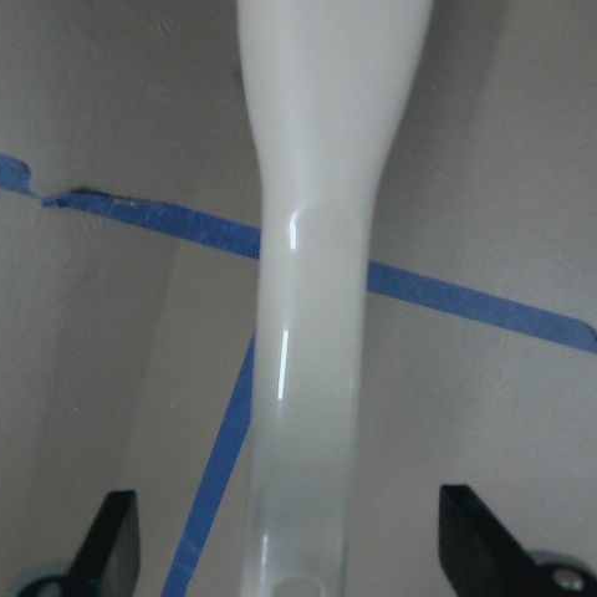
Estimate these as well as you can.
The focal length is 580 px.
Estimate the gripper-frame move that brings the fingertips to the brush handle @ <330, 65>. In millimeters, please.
Right: 5 millimetres / up: 107 millimetres / back: 40 millimetres

